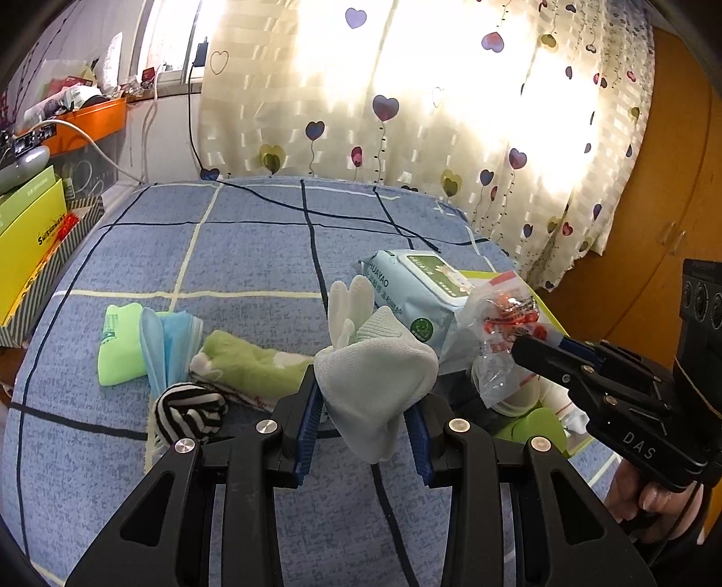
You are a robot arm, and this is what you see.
The actual distance between point 441,416 and point 312,113 is close to 588 mm.
Checking point 441,416 against point 392,106, the farther from the camera turns out to be point 392,106.
The camera sees point 372,66 at a depth of 445 mm.
Between point 456,389 and point 313,517, the lens is nearest to point 313,517.
The vector from point 372,66 to point 313,517 has a length of 733 mm.
Between point 215,421 and point 312,113, the one lying at greater depth is point 312,113.
The distance separating point 456,389 and point 215,421 is roughly 207 mm.
